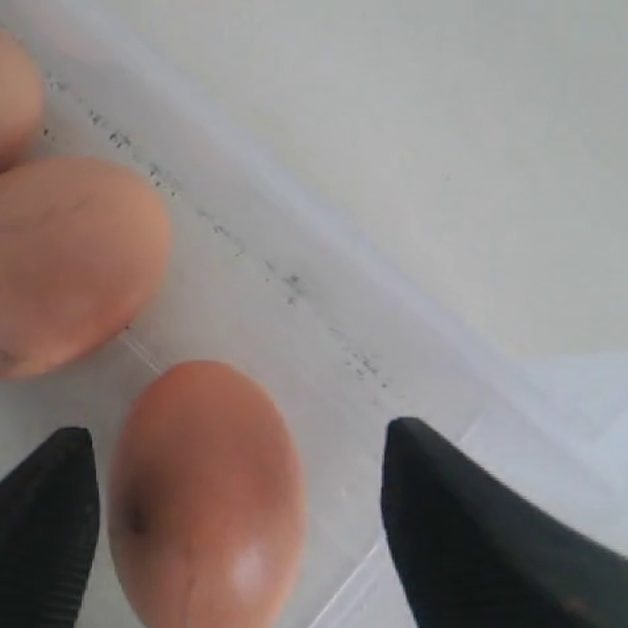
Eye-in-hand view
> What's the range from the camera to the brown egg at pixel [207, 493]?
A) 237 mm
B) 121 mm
B)
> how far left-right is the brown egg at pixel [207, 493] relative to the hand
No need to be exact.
6 mm to the left
